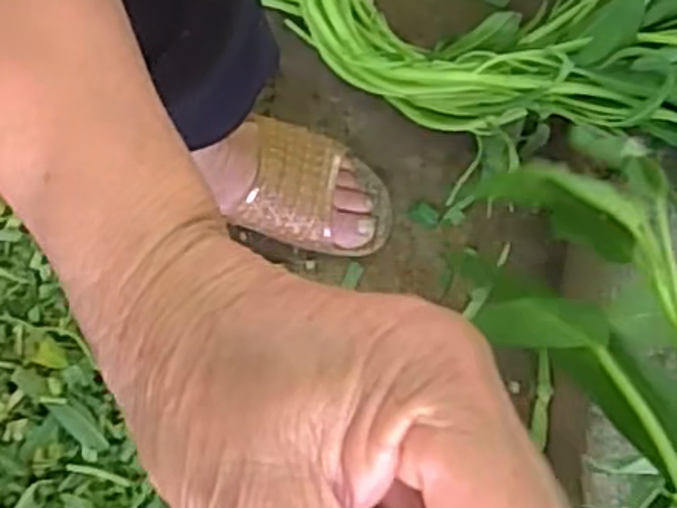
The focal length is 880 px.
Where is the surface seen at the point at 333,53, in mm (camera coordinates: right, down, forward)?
(-4, -168, 726)

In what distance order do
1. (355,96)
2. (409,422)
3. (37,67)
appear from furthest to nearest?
1. (355,96)
2. (37,67)
3. (409,422)

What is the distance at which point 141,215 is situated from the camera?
0.666 ft

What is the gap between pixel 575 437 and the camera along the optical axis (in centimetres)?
60.8

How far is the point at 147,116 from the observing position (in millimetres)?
205

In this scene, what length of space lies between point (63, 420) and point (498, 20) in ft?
1.523

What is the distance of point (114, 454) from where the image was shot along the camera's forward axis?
2.262 ft

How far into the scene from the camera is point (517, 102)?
667 millimetres

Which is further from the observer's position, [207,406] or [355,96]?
[355,96]

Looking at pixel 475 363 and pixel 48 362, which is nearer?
pixel 475 363

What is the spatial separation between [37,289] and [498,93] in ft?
1.300

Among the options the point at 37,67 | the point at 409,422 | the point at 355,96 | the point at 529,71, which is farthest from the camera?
the point at 355,96

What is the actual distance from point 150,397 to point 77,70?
76mm

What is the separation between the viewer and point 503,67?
2.171 ft

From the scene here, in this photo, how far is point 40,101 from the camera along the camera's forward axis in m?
0.200

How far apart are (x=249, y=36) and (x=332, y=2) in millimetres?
318

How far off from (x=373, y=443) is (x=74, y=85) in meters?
0.104

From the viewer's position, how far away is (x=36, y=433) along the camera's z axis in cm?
67.2

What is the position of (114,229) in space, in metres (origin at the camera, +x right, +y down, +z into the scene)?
(-0.051, -0.006, 0.202)

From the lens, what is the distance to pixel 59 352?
2.272 feet

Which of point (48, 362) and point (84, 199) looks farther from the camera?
point (48, 362)

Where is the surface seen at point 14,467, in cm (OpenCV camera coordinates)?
(-23.9, 15.5, 67.3)

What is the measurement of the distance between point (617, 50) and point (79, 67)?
1.682 ft
